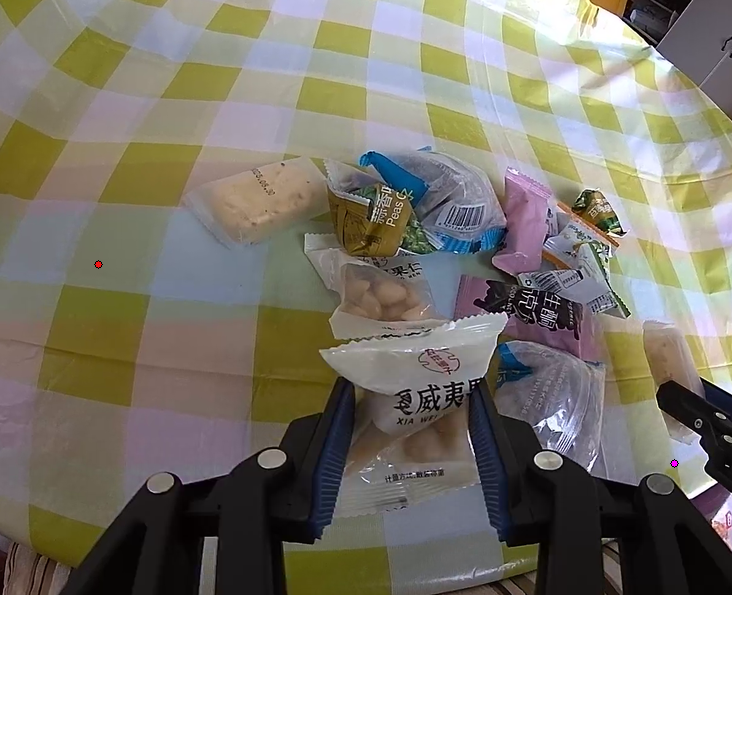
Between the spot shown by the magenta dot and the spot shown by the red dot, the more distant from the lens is the spot shown by the magenta dot.
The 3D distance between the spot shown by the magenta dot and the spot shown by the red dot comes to 39.4 cm.
